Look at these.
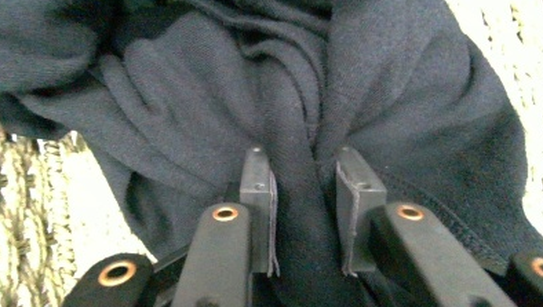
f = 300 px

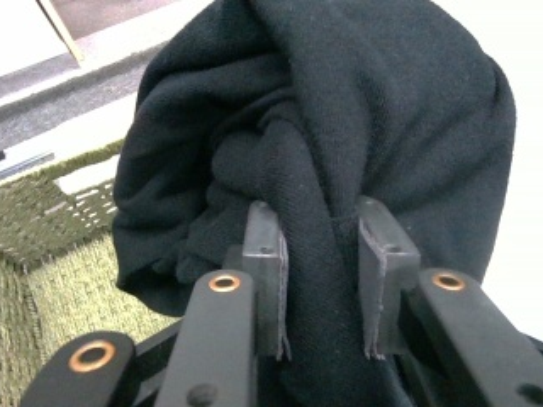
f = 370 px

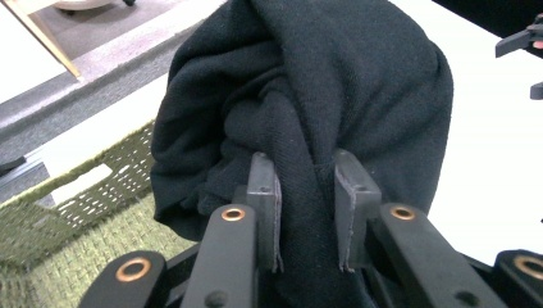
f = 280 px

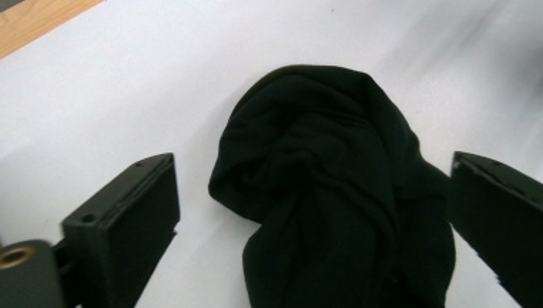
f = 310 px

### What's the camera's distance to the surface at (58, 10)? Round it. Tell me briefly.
I'd say 36 cm.

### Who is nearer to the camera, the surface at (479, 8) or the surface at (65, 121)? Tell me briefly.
It's the surface at (65, 121).

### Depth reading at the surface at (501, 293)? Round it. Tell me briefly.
It's roughly 23 cm from the lens.

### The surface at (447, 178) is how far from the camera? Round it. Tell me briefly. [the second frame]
Around 11 cm.

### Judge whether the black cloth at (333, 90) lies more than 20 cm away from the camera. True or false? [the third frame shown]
false

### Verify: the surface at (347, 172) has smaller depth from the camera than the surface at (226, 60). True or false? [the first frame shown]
true

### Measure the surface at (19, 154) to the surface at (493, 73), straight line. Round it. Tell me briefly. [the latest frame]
I get 47 cm.

